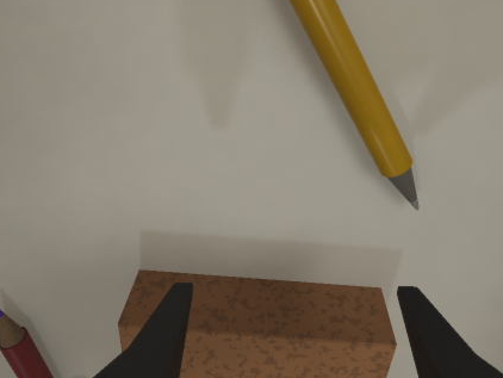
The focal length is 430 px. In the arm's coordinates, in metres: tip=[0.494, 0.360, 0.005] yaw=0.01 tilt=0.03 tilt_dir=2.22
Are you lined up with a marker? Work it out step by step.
Marker: at (336, 48)
Where the gripper would land: (291, 205)
Offset right in the image ≈ 0.013 m
Offset up in the image ≈ 0.076 m
Image right, in the arm's axes = (cos(yaw), sin(yaw)) = (cos(0.01), sin(0.01)) = (1.000, 0.010)
Image up, in the arm's axes = (-sin(yaw), cos(yaw)) = (-0.010, 1.000)
Move = offset right × image right + offset up × image up = 0.013 × (1.000, 0.010) + 0.076 × (-0.010, 1.000) = (0.012, 0.076) m
Target = tip + move = (0.494, 0.360) + (0.012, 0.076) = (0.506, 0.436) m
Length of the move = √(0.012² + 0.076²) = 0.077 m
Lined up (within 0.02 m)? 0.077 ≥ 0.02, so no
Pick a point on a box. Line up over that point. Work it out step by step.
Box: at (271, 327)
Where the gripper would land: (291, 205)
Offset right in the image ≈ -0.007 m
Offset up in the image ≈ -0.046 m
Image right, in the arm's axes = (cos(yaw), sin(yaw)) = (cos(0.01), sin(0.01)) = (1.000, 0.010)
Image up, in the arm's axes = (-sin(yaw), cos(yaw)) = (-0.010, 1.000)
Move = offset right × image right + offset up × image up = -0.007 × (1.000, 0.010) + (-0.046) × (-0.010, 1.000) = (-0.007, -0.046) m
Target = tip + move = (0.494, 0.360) + (-0.007, -0.046) = (0.487, 0.314) m
Length of the move = √((-0.007)² + (-0.046)²) = 0.047 m
Lined up before the move (within 0.02 m)? 0.047 ≥ 0.02, so no
